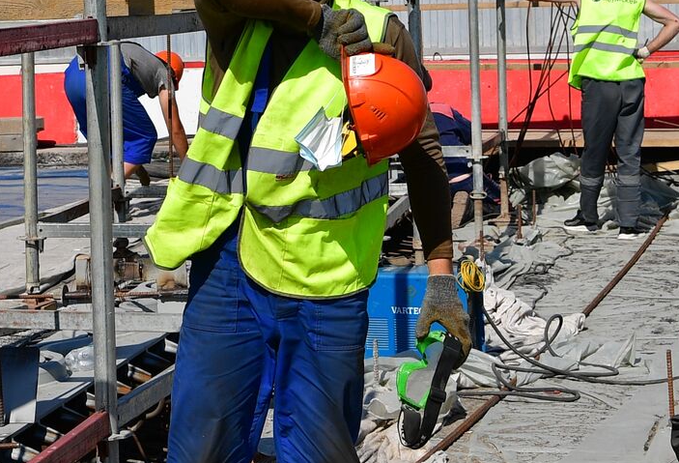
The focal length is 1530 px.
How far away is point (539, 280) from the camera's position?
9.21m

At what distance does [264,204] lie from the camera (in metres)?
3.53

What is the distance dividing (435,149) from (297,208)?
17.3 inches

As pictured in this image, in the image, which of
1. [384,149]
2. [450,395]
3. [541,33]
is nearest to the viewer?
[384,149]

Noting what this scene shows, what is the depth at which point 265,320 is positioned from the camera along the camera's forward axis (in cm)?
358

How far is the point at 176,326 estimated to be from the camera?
6530 mm

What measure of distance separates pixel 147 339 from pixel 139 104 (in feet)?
10.3

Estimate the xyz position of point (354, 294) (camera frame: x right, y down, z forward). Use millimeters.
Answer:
(36, 148, 3591)

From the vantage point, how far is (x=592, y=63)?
1068 centimetres

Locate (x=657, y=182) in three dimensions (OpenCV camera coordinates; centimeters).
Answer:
(257, -40, 1231)

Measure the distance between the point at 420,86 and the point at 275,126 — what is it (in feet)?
1.14

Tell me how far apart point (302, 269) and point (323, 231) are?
0.34ft

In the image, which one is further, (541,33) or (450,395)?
(541,33)

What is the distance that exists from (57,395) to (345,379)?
302cm

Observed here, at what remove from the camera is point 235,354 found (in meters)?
3.58

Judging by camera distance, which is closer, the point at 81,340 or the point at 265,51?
the point at 265,51

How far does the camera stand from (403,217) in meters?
10.2

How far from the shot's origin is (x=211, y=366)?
3.58 m

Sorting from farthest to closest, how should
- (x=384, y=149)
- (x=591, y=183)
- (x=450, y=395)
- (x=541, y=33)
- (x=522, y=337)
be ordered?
1. (x=541, y=33)
2. (x=591, y=183)
3. (x=522, y=337)
4. (x=450, y=395)
5. (x=384, y=149)

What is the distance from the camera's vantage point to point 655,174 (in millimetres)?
12872

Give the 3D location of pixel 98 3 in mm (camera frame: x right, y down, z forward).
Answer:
(-703, -663, 4496)

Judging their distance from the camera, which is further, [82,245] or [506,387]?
[82,245]

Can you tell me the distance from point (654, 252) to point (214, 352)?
6.88 meters
